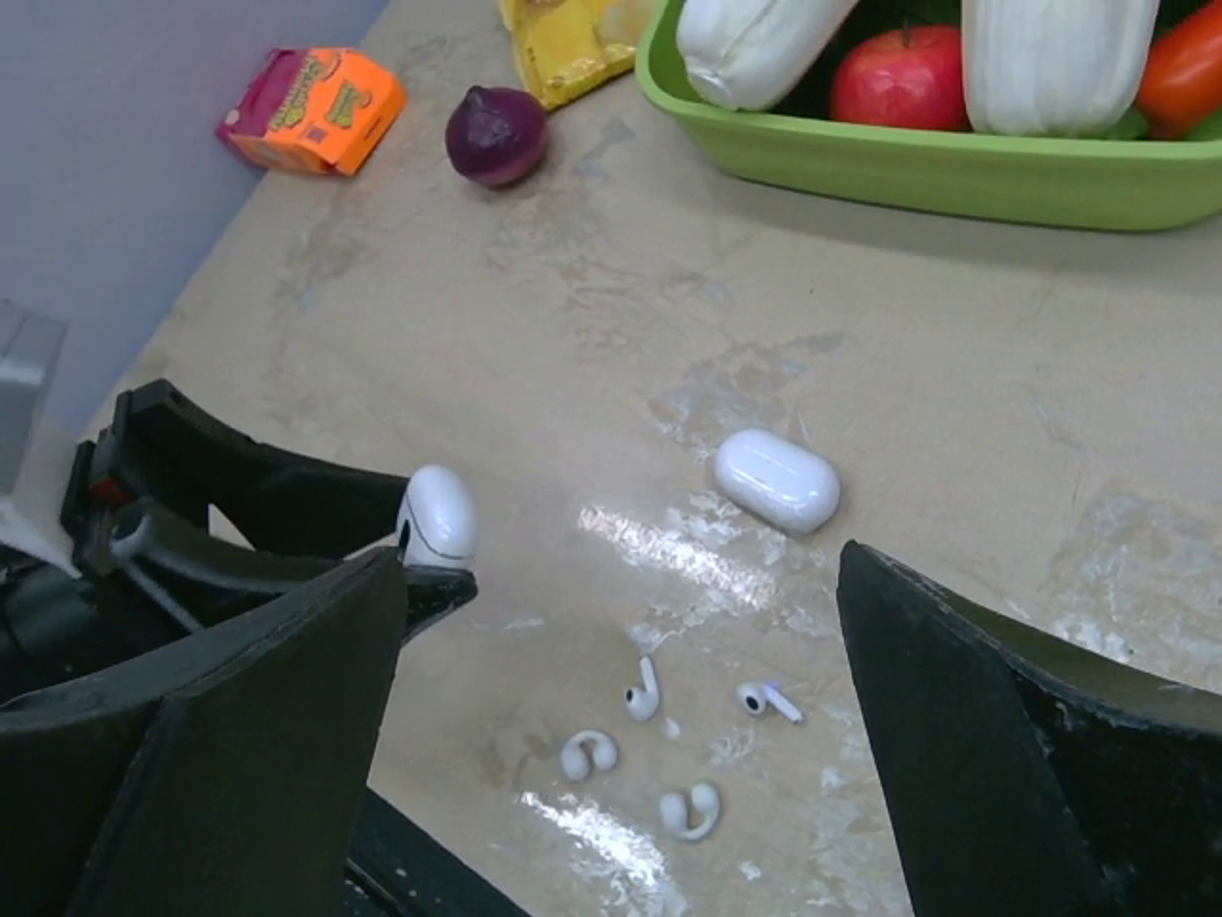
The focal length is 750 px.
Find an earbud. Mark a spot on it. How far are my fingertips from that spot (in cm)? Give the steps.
Where the fingertips would meet: at (618, 560), depth ~ 14.9 cm
Earbud: at (707, 801), depth ~ 33.9 cm
Forward = object depth - fingertip depth = 33.9 - 14.9 = 19.0 cm
Right of the fingertips ~ 3.8 cm
Down from the fingertips ~ 13.2 cm
Straight-line distance = sqrt(forward**2 + right**2 + down**2) = sqrt(19.0**2 + 3.8**2 + 13.2**2) = 23.4 cm
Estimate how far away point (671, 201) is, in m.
0.50
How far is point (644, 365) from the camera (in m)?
0.46
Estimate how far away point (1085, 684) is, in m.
0.08
